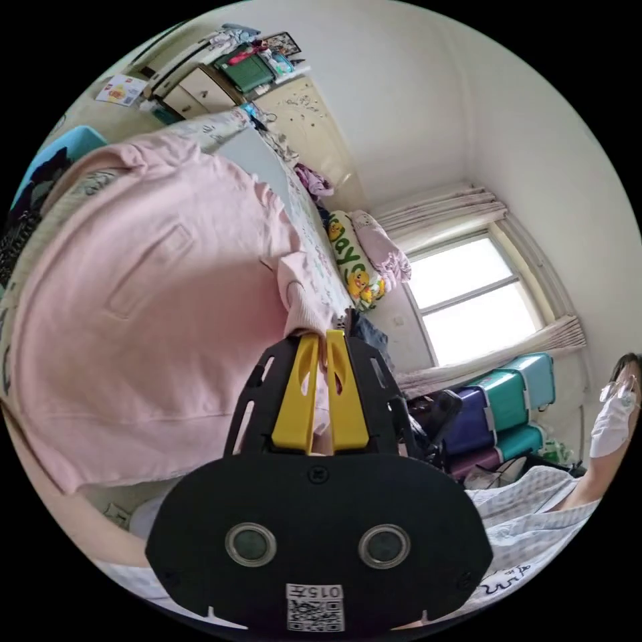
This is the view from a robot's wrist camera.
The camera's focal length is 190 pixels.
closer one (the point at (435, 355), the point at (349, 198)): the point at (435, 355)
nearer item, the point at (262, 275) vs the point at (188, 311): the point at (188, 311)
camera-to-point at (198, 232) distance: 9 inches
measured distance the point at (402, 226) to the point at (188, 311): 98 inches
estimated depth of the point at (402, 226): 79 inches
